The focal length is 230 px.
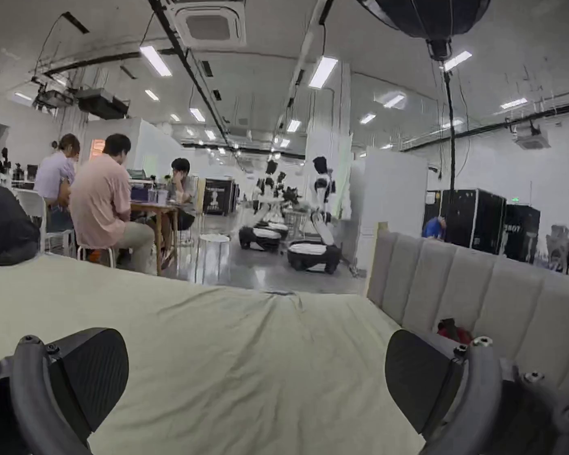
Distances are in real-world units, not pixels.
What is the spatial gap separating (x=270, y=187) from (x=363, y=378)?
3.427 m

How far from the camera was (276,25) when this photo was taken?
154.10 inches

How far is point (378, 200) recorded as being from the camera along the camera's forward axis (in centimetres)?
300.3

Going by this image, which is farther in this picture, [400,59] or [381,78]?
[381,78]

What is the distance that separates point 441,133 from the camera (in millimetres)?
6331

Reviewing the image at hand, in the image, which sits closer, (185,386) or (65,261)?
(185,386)

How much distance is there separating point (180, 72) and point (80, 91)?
307.0cm

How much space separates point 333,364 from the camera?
22.39 inches

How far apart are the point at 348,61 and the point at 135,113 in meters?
6.889

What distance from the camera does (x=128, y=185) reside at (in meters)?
1.333

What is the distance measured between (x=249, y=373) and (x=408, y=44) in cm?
653.1

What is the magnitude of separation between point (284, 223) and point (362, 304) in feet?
10.798

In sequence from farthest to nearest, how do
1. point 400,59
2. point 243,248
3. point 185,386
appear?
point 400,59 → point 243,248 → point 185,386

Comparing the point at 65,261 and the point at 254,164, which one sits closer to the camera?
the point at 65,261

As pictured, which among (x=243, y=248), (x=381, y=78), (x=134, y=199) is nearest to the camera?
(x=134, y=199)

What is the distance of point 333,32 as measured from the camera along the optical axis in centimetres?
408.8

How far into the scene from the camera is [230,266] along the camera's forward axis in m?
2.857

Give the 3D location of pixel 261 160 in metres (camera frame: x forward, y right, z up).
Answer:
(7.704, -0.768, 2.313)

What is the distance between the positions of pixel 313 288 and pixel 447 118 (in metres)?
7.953

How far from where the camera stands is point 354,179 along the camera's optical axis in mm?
3624

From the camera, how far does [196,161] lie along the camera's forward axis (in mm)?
7559

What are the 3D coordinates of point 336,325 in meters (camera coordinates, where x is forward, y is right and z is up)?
(0.790, 0.194, -0.357)

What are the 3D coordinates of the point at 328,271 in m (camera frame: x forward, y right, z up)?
(3.004, 0.582, -0.576)
